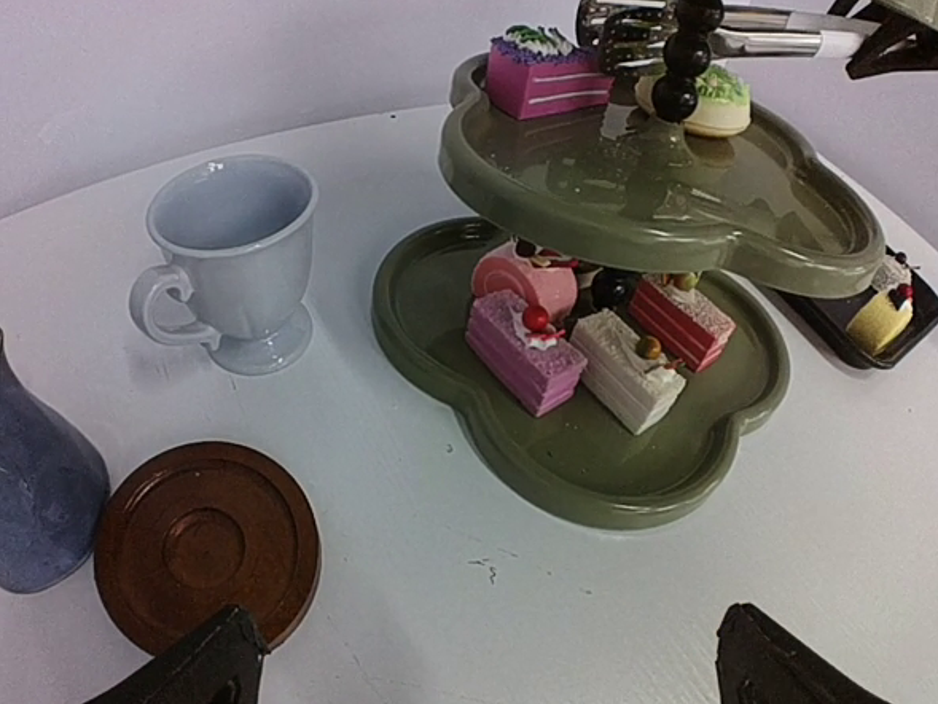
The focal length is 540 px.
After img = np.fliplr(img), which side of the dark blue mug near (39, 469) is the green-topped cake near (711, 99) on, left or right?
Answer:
left
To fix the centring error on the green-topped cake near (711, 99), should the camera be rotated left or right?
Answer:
right
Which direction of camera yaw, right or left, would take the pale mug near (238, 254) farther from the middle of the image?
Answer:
right
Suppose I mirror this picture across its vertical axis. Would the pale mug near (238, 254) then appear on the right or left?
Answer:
right
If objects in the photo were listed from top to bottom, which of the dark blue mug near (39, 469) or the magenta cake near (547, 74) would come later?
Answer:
the dark blue mug
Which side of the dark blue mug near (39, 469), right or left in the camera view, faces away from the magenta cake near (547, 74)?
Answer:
left
